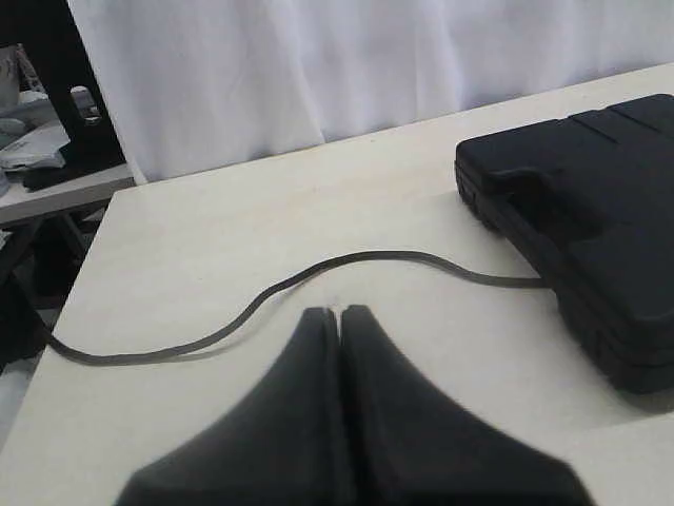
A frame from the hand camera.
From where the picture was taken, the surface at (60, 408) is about 0.371 metres away.
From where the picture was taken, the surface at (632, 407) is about 0.294 metres away.
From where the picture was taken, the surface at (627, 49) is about 0.686 metres away.
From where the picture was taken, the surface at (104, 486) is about 0.311 metres away.
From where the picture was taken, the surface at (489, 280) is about 0.403 metres away.
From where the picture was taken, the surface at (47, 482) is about 0.320 metres away.
